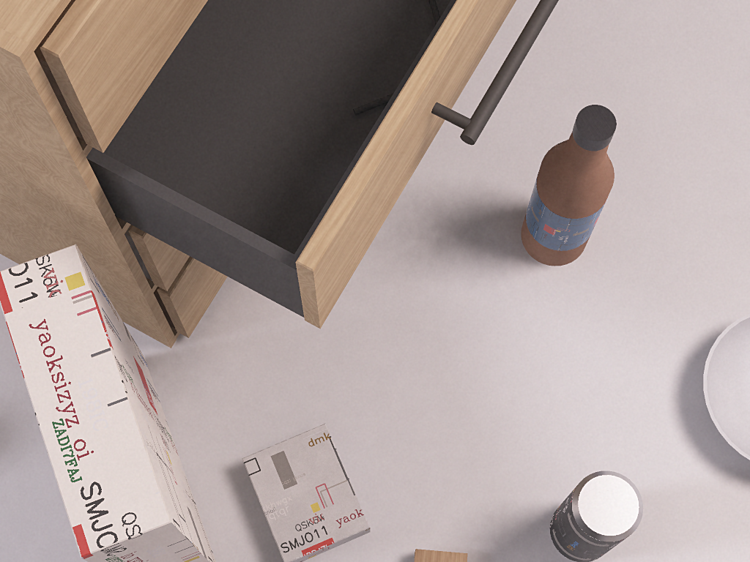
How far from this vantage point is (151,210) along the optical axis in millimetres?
836

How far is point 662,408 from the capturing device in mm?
1129

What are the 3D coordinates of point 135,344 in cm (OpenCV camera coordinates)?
(-19.9, 5.3, 108.6)

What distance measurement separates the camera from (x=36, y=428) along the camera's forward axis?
112.1 centimetres

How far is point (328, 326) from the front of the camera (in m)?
1.152

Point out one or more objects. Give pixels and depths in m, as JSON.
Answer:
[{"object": "box", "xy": [306, 495], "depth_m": 1.076}, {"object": "can", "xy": [596, 516], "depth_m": 0.965}]

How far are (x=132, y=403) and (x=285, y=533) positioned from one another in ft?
0.863

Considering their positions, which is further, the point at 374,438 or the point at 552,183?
the point at 374,438

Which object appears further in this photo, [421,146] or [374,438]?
[374,438]

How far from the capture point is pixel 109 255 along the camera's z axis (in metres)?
0.941

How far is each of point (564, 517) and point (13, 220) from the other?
484 mm

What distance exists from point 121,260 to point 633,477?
474 mm

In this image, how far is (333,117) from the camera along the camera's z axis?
92.0 centimetres

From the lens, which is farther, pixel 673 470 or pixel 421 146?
pixel 673 470

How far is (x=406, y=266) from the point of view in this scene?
1170 millimetres

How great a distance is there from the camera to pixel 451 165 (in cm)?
120.3

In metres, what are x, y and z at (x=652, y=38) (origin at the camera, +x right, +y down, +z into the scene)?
(0.265, -0.232, 1.247)

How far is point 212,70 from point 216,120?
0.039 metres
